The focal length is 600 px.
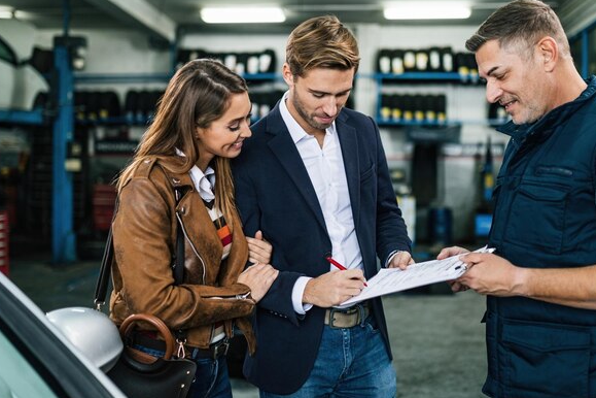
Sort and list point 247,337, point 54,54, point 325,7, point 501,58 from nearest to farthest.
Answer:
point 501,58
point 247,337
point 54,54
point 325,7

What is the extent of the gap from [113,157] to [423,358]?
28.7 ft

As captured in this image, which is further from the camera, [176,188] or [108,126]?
[108,126]

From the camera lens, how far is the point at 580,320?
133 centimetres

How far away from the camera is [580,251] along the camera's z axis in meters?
1.31

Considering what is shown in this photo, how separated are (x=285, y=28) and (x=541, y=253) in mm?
10818

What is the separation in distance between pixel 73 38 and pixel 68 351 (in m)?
8.24

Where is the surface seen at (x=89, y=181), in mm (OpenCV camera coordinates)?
(-3990, -328, 11621)

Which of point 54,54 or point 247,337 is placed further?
point 54,54

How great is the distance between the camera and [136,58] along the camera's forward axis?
11817mm

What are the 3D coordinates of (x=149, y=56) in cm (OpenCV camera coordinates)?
(-291, -280, 1183)

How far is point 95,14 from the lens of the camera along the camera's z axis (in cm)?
1084

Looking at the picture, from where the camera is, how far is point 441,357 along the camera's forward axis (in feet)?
15.4

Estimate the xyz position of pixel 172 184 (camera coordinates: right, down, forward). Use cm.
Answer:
(-32, -4, 155)

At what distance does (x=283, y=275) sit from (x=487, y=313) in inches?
21.5

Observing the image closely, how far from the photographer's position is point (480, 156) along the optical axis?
11391 millimetres

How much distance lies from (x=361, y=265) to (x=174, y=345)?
1.99 feet

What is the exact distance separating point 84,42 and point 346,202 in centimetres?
770

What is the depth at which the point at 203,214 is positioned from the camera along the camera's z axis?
1.59m

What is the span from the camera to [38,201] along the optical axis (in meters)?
11.7

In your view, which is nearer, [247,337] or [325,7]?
[247,337]

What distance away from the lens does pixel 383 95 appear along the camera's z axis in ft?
35.3

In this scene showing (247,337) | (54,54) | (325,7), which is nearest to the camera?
(247,337)
